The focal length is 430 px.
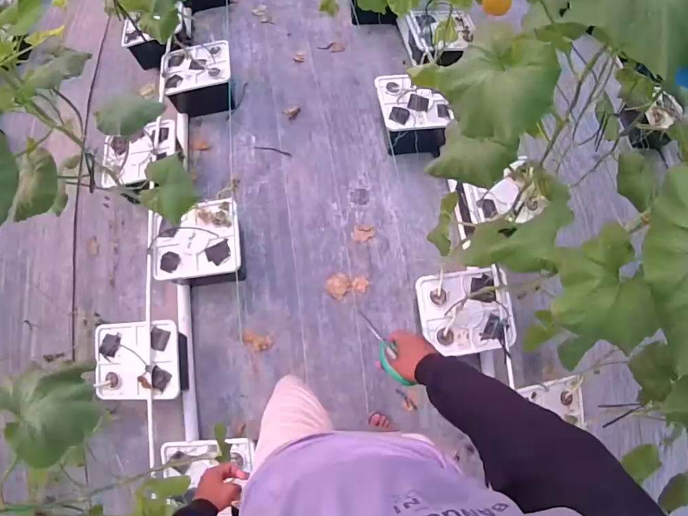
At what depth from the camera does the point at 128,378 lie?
120.9 cm

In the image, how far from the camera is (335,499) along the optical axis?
0.323 m

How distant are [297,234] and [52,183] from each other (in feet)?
3.281

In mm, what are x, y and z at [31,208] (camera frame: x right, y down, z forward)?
(-638, -110, 697)

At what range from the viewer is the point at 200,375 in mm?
1427

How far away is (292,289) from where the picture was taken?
5.034ft

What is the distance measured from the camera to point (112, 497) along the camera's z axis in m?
0.818

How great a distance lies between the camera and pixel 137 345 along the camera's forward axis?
48.76 inches

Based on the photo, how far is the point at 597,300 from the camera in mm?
487

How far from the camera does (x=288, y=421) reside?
74.4 centimetres

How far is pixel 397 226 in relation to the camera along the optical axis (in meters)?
1.618

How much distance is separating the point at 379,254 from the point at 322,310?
0.298 metres

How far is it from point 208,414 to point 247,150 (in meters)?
1.072

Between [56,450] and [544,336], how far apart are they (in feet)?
3.449

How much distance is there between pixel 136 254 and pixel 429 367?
4.487ft

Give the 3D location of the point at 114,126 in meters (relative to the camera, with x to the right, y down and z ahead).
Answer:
(-0.480, -0.290, 0.782)

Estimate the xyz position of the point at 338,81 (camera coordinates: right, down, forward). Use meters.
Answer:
(-0.002, -0.801, 1.822)

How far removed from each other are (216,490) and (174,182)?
715mm
